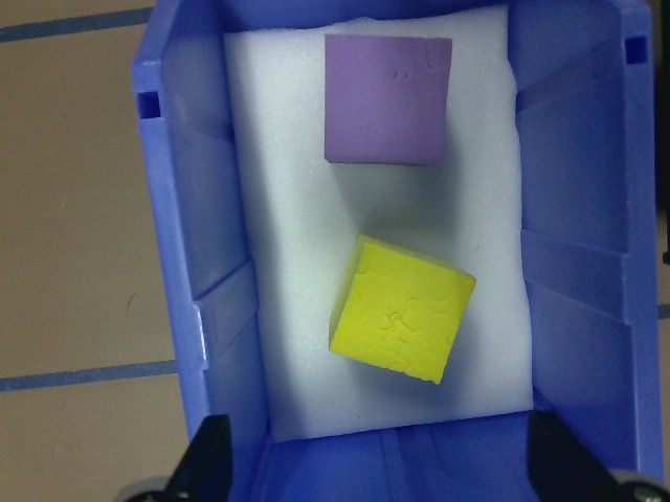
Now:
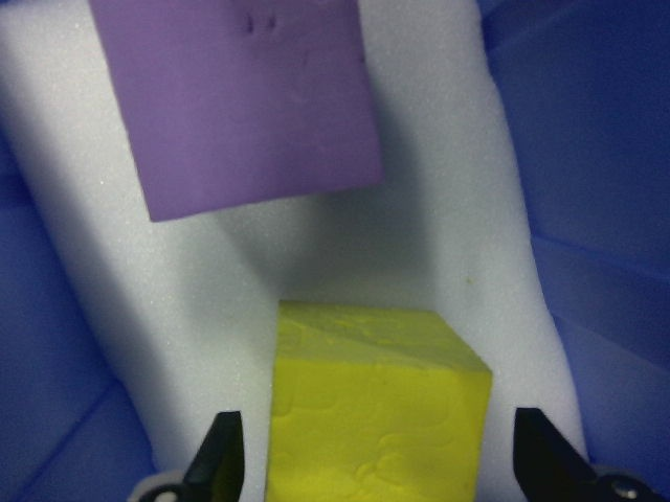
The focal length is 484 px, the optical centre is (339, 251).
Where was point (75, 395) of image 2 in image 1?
[237, 253]
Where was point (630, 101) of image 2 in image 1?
[576, 149]
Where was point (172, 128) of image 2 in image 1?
[346, 113]
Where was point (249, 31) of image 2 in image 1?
[394, 77]
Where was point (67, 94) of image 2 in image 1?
[270, 86]
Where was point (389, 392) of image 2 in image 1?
[419, 276]
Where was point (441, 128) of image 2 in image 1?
[479, 150]
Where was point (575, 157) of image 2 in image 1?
[550, 178]
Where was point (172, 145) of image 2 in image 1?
[344, 122]
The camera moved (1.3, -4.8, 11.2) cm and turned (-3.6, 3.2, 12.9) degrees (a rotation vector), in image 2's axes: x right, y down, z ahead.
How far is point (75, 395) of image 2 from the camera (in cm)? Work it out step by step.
Match in image 1: (237, 253)
Lens distortion: small
Without the rotation = (237, 253) rotated by (3.6, -3.2, -12.9) degrees = (208, 249)
Disparity in y = 249 − 395 = -146 px
Pixels from centre = 249 − 251 = -2 px
Depth = (focal length × move down − pixels from centre × move ahead) / disparity = (484 × (-4.8) − (-2) × 11.2) / (-146) = (-2323.2 − (-22.4)) / (-146) = -2300.8 / (-146) = 15.8 cm
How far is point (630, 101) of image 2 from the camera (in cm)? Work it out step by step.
Match in image 1: (576, 149)
Lens distortion: small
Without the rotation = (576, 149) rotated by (3.6, -3.2, -12.9) degrees = (516, 72)
Disparity in x = 516 − 630 = -114 px
Pixels from centre = 516 − 339 = 177 px
Depth = (focal length × move right − pixels from centre × move ahead) / disparity = (484 × 1.3 − 177 × 11.2) / (-114) = (629.2 − 1982.4) / (-114) = -1353.2 / (-114) = 11.9 cm
